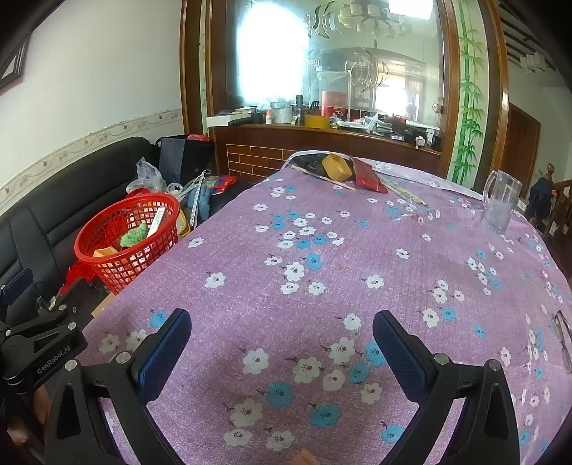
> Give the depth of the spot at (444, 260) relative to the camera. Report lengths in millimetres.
around 273 mm
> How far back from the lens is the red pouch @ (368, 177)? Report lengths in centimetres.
around 48.1 cm
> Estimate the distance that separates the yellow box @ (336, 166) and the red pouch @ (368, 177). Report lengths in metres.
around 0.084 m
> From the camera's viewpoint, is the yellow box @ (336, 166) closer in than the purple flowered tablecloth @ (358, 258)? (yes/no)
no
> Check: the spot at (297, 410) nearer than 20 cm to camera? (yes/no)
yes
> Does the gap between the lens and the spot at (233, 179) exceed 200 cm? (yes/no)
no
